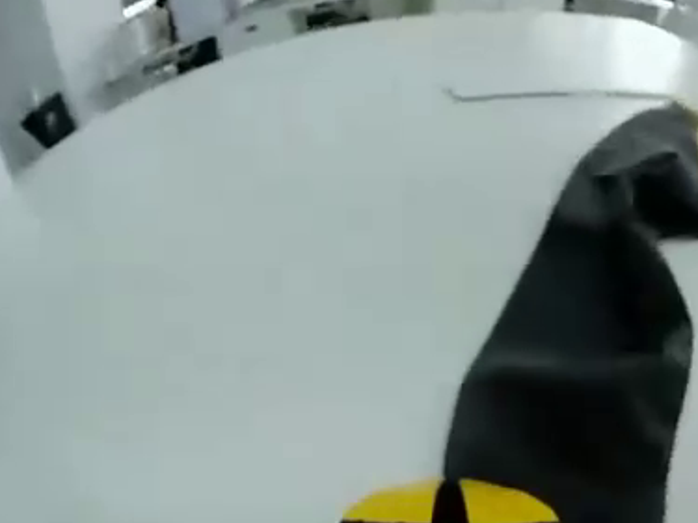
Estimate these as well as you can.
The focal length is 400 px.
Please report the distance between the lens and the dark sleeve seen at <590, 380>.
11.6 cm
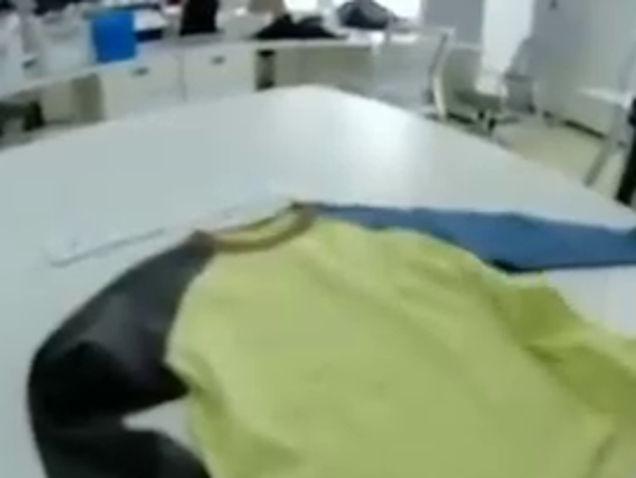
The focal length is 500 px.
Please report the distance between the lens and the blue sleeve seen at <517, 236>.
52.6 cm
